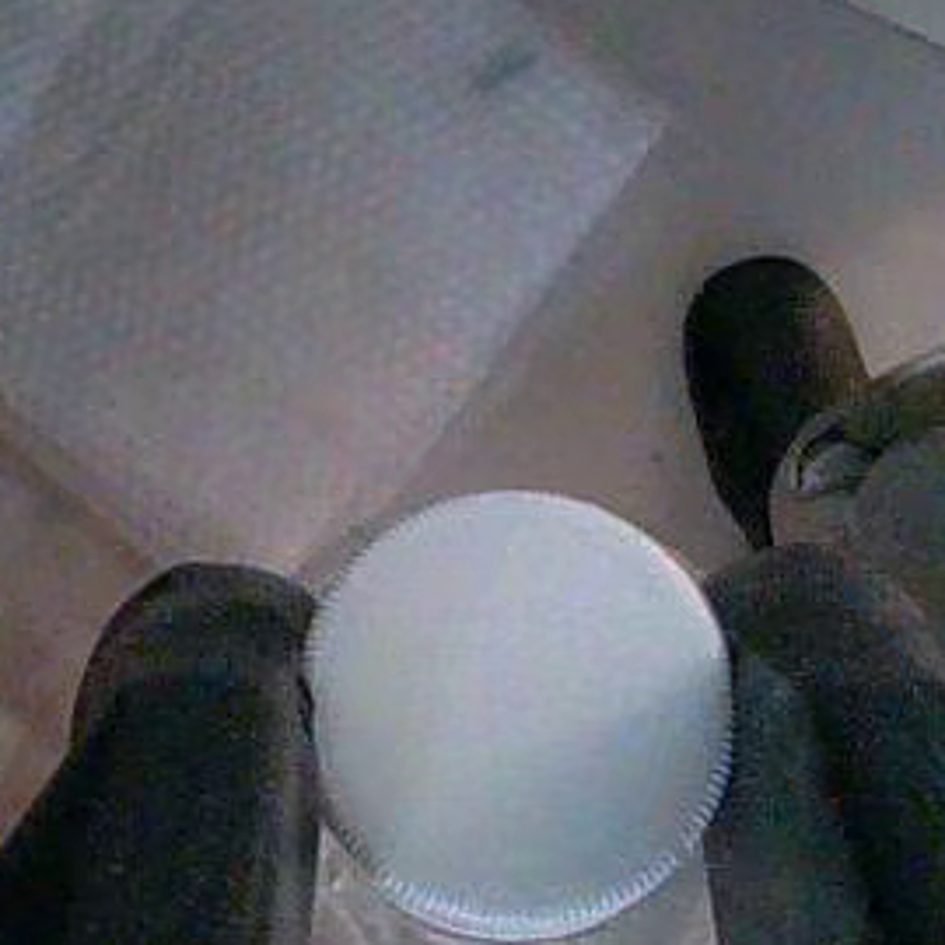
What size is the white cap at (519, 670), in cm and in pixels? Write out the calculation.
Physical size ≈ 2.9 cm
Opposite edges: (519, 495), (519, 939)
Apparent size = 939 - 495 = 444 px
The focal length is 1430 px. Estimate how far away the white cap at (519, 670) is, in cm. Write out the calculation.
Distance = focal length · physical size / apparent size = 1430 · 2.9 / 444 = 9.3 cm
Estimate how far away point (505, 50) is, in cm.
58.3
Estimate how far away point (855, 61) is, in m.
0.575
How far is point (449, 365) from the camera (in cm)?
60.3
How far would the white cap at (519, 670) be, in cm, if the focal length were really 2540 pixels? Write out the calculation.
Distance = focal length · physical size / apparent size = 2540 · 2.9 / 444 = 16.6 cm
